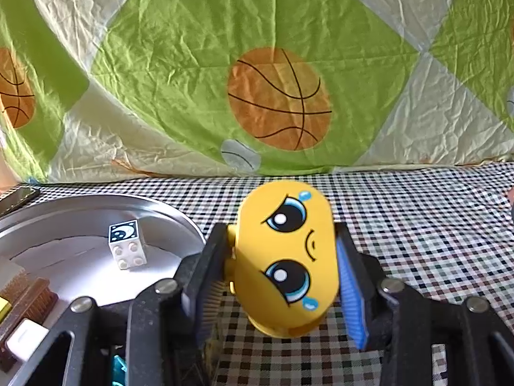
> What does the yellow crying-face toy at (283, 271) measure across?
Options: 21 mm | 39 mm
39 mm
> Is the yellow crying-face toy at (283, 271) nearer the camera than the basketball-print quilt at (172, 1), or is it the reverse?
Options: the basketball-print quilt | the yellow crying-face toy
the yellow crying-face toy
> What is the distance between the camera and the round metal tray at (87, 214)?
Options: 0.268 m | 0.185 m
0.268 m
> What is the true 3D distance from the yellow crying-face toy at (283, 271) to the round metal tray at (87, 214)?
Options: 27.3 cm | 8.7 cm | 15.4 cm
27.3 cm
